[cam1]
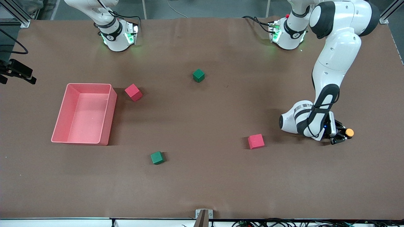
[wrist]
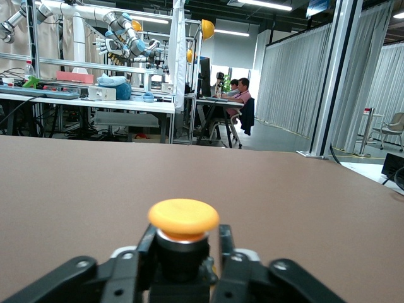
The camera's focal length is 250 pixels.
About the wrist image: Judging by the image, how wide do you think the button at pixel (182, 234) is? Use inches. Something like 1.5 inches.
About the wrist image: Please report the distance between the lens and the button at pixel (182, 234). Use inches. Approximately 4.8 inches.
